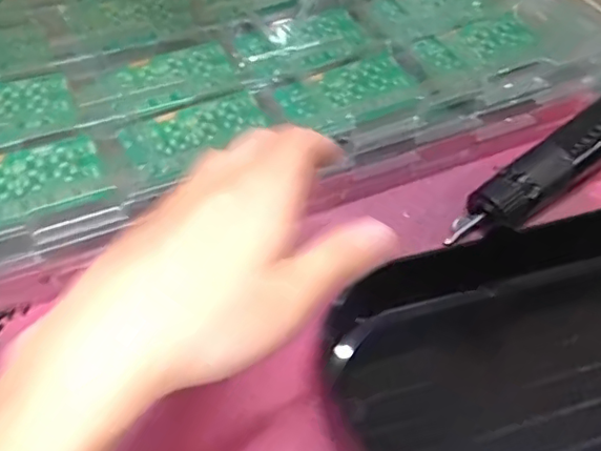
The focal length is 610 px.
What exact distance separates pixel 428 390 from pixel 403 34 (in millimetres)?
270

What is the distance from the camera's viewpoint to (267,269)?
0.21 m

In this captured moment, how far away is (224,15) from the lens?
475mm

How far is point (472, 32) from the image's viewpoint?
0.49m

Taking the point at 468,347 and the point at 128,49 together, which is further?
the point at 128,49

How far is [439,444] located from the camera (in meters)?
0.31

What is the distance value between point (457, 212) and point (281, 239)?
241 millimetres

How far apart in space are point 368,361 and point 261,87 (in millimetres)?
198

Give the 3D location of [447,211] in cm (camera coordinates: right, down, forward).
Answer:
(9.6, -0.8, 43.4)

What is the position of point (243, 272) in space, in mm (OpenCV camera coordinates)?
(-20, 16, 207)

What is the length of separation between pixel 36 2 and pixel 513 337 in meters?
0.41

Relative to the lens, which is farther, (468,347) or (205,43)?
(205,43)

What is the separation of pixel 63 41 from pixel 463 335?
0.34 meters

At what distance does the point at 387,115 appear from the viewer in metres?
0.41

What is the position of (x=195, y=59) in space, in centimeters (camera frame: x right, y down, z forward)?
(-7.8, -11.9, 44.2)

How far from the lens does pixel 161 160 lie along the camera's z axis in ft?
1.24

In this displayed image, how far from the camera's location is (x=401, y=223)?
1.374 feet

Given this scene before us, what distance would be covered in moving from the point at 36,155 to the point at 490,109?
29.8 cm

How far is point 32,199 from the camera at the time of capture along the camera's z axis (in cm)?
34.6

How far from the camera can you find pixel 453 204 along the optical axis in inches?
17.30

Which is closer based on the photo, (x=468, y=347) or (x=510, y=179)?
(x=468, y=347)
